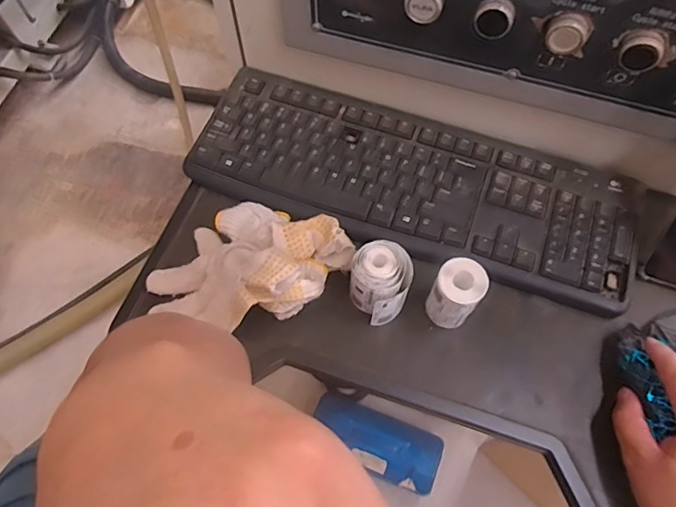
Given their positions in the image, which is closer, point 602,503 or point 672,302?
point 602,503

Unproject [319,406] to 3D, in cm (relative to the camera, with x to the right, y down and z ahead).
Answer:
(-5.4, 43.9, 144.2)

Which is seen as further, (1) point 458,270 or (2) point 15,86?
(2) point 15,86

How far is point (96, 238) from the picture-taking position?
68.48 inches

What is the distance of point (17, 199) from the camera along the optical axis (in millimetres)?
1772

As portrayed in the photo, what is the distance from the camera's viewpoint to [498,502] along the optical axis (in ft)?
4.54

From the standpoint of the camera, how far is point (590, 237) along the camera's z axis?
0.47 metres

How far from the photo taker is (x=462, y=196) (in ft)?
1.61

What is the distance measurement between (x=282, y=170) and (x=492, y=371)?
0.908ft

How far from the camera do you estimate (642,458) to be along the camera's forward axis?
370 millimetres

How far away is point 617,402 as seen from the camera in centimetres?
40.6

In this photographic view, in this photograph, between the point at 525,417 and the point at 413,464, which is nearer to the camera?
the point at 525,417

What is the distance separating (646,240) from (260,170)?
37.6cm

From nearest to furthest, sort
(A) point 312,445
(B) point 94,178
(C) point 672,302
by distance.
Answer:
(A) point 312,445 → (C) point 672,302 → (B) point 94,178

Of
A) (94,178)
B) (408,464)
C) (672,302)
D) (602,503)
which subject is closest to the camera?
(602,503)

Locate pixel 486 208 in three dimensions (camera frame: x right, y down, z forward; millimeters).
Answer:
(143, -44, 487)

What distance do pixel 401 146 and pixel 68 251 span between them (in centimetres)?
155.3

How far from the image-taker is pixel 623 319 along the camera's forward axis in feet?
1.48

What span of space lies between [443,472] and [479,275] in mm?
1182

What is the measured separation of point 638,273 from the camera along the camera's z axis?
466 mm

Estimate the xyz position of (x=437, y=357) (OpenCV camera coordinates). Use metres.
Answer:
(0.088, 0.091, 0.444)

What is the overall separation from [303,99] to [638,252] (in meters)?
0.36

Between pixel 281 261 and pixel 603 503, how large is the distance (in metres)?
0.32
